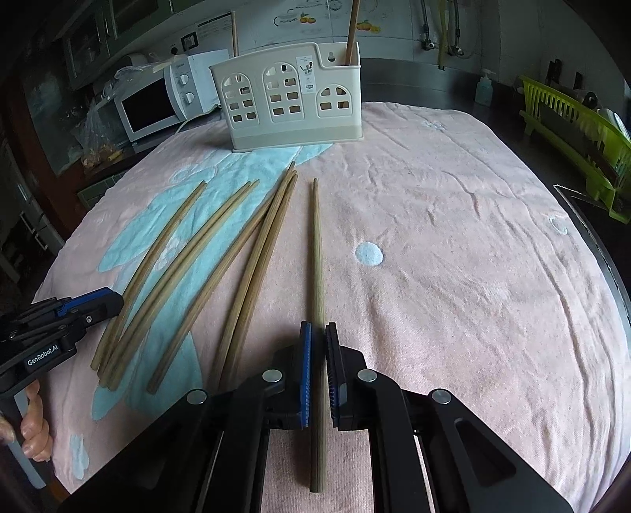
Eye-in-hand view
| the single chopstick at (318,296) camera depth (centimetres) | 15 |
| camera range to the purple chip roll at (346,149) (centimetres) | Not visible. |
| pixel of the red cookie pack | Red cookie pack not visible. |
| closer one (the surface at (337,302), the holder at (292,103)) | surface at (337,302) |
